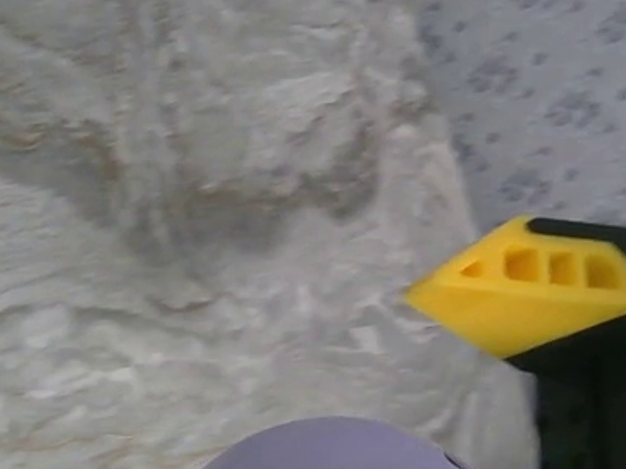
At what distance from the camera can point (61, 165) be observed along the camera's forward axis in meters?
0.300

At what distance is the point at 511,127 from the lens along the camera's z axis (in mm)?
683

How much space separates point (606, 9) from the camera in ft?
2.009

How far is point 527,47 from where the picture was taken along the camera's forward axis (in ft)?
2.158

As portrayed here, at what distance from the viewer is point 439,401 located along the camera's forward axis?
0.515 m

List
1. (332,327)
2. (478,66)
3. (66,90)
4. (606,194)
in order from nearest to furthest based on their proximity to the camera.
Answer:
(66,90), (332,327), (606,194), (478,66)

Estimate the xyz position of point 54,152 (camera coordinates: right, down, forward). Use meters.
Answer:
(-0.113, -0.036, 0.299)

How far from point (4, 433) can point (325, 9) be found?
0.375 m

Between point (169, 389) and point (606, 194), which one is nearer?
point (169, 389)

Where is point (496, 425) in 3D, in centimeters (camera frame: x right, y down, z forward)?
(16.3, 17.0, 58.8)

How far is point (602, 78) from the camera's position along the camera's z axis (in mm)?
626

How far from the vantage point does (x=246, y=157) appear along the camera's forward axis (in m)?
0.401

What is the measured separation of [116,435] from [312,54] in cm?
29.9

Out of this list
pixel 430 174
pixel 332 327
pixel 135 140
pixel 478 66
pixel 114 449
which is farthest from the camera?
pixel 478 66

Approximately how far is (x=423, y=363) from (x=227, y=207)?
0.219 meters

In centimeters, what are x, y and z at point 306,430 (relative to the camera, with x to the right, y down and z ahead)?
(-0.1, 2.4, 8.1)

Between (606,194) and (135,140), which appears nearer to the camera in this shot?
(135,140)

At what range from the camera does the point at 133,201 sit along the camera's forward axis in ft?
1.073

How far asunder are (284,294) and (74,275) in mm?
139

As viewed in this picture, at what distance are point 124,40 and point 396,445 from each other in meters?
0.312

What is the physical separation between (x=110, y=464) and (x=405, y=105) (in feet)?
1.297

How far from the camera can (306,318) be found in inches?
16.19
